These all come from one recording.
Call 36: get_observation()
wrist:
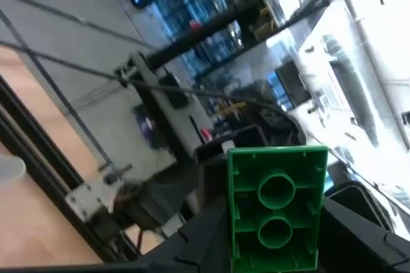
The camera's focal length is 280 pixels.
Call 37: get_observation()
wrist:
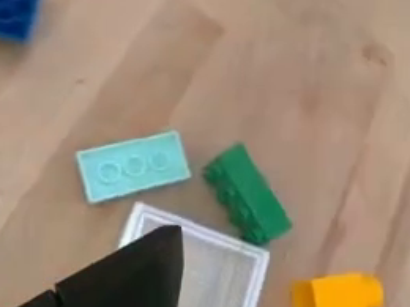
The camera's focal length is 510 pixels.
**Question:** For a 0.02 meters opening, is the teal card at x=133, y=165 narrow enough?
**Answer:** No

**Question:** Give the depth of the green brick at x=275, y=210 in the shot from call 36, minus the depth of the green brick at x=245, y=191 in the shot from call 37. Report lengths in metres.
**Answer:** -0.221 meters

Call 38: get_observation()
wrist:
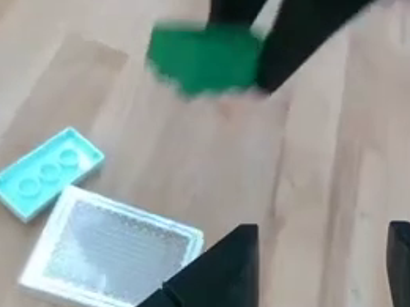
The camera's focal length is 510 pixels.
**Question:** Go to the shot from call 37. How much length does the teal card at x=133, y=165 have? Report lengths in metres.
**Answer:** 0.064 meters

